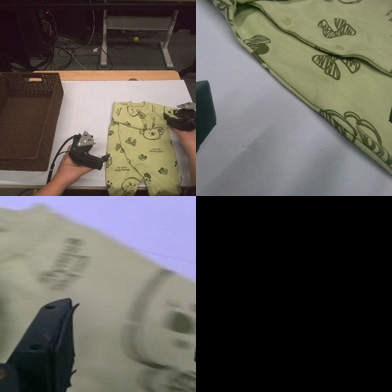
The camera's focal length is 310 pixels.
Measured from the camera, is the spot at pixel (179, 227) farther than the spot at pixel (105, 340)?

yes

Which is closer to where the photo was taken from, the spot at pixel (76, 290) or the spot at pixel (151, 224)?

The spot at pixel (76, 290) is nearer.

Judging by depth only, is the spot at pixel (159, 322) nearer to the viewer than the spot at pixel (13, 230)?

yes

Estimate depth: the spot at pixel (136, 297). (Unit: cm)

Depth: 16.3cm.

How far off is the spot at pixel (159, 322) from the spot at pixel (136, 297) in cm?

Roughly 1.9cm in a straight line.

